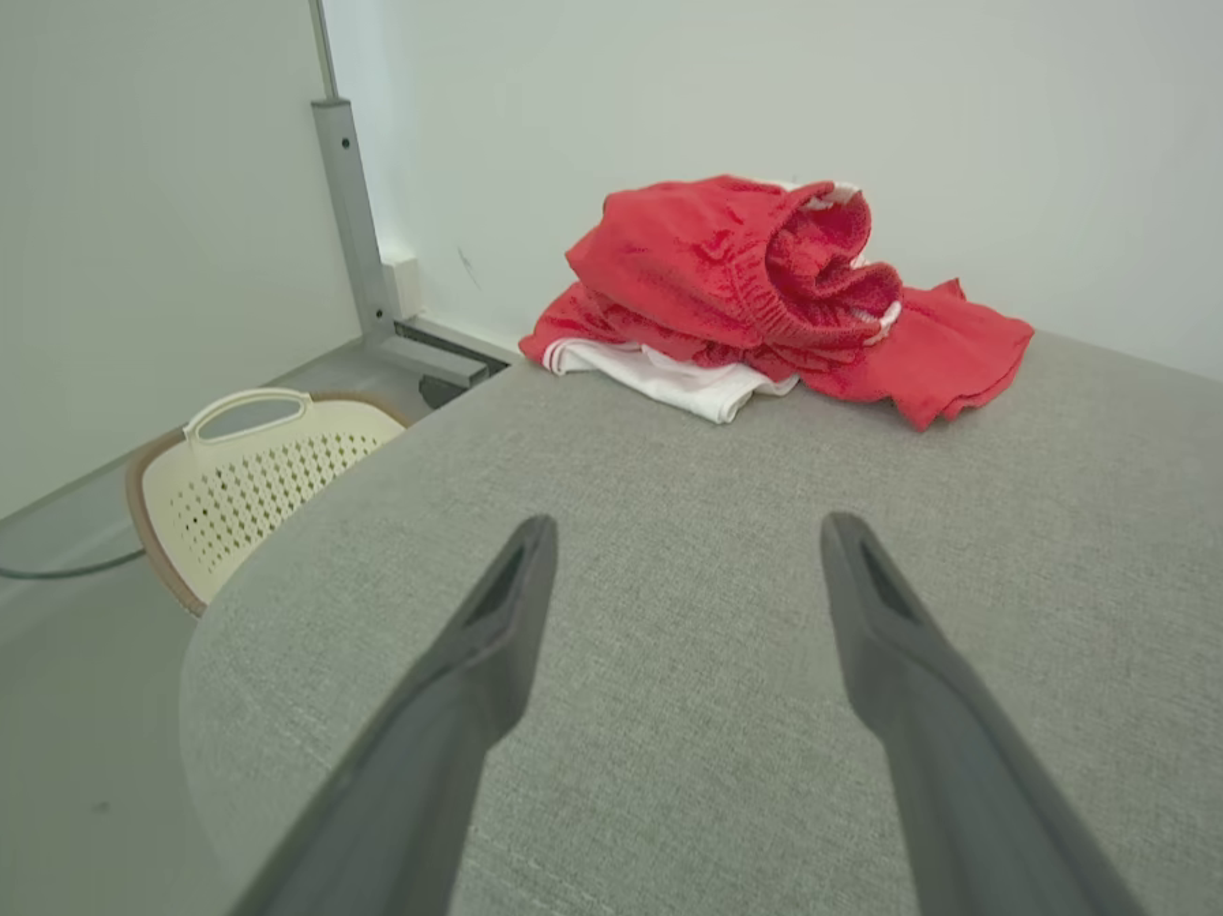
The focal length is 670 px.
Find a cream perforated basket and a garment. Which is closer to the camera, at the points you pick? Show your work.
Cream perforated basket: pixel (217, 488), depth ≈ 65.9 cm
Garment: pixel (726, 273), depth ≈ 31.8 cm
Depths: 31.8 < 65.9
Answer: garment
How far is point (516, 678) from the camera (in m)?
0.087
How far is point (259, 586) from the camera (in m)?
0.286
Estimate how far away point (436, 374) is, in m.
0.955
